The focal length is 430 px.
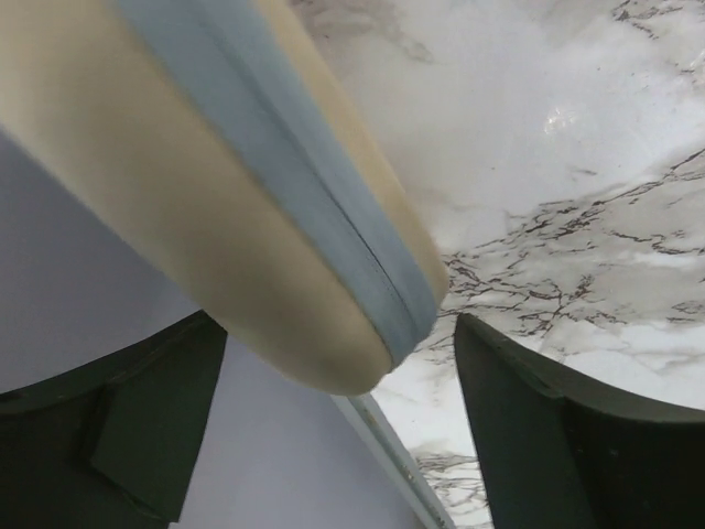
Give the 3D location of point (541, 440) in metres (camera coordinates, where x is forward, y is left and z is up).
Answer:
(0.081, -0.035, -0.032)

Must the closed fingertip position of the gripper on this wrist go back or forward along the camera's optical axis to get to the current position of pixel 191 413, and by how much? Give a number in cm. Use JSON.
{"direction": "back", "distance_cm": 3.0}

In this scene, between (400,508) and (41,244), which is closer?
(41,244)

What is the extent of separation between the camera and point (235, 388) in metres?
0.213

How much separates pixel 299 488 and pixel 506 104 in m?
0.222

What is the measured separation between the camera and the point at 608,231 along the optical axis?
0.142 meters

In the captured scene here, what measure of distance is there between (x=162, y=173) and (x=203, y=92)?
0.017 metres

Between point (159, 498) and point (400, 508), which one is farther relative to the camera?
point (400, 508)

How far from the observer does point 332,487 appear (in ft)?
0.894

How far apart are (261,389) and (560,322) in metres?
0.151

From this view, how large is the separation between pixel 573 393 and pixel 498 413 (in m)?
0.029

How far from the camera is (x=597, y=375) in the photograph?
18.4cm

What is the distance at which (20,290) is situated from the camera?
137 mm

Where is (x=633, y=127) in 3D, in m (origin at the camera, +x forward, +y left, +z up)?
(0.120, -0.078, 0.040)

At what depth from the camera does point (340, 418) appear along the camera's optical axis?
29.5 cm

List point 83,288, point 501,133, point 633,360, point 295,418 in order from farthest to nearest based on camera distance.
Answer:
point 295,418 > point 633,360 > point 83,288 > point 501,133

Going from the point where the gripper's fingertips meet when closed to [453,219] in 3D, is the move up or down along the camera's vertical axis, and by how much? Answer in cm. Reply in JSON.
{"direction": "up", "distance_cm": 3.6}

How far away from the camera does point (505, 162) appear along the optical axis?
13.3 centimetres

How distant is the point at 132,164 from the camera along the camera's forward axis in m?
0.079

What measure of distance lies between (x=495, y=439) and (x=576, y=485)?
0.132ft

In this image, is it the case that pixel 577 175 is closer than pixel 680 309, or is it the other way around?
pixel 577 175

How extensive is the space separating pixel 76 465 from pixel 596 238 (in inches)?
6.02

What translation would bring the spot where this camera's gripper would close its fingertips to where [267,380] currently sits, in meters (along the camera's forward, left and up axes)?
(0.087, 0.042, -0.042)

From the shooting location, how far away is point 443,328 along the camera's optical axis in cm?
18.4

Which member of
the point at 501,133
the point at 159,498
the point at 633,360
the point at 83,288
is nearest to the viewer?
the point at 159,498

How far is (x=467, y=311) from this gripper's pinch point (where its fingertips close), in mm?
58

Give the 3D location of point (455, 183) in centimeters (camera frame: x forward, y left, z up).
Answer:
(14.1, -3.3, 2.8)
